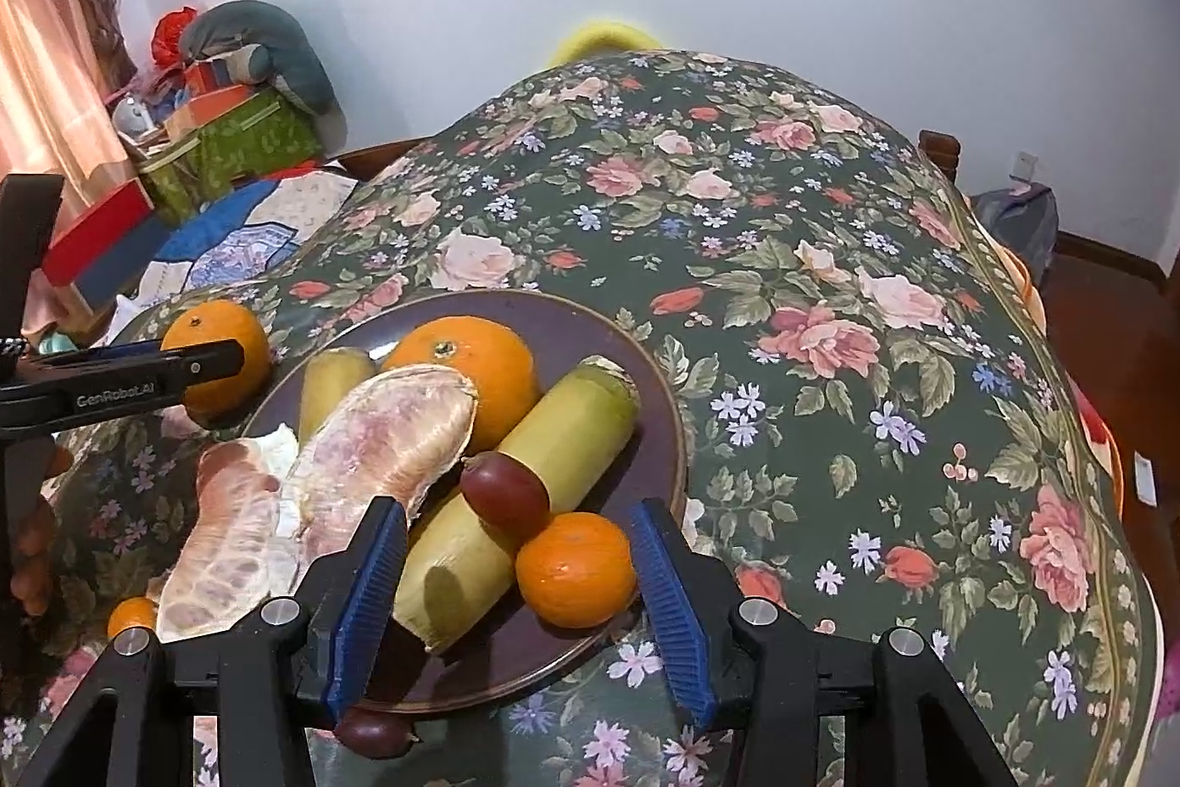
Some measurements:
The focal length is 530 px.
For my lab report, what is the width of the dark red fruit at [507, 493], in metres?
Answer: About 0.027 metres.
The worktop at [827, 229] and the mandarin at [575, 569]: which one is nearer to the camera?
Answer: That would be the mandarin.
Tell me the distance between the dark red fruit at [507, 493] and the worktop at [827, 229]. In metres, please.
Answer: Just about 0.281 metres.
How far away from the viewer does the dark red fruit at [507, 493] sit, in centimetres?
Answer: The camera is 13.6 centimetres from the dark red fruit at [507, 493].
